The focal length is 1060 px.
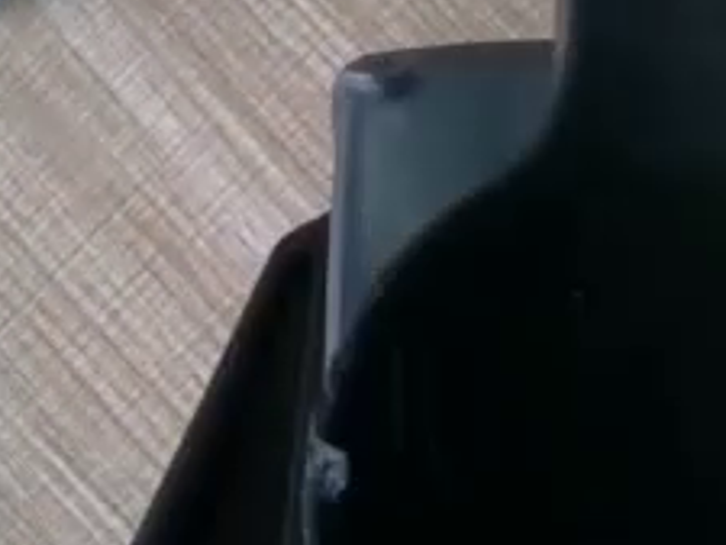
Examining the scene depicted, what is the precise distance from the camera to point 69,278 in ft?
0.615

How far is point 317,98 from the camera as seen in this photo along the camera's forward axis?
0.595ft

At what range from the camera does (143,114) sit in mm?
184

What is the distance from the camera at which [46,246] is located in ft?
0.615

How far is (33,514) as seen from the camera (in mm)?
190

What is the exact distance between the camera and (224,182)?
0.183 metres

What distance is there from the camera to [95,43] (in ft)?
0.606

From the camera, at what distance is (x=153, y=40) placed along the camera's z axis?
184 mm

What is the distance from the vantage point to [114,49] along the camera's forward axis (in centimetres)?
18.4
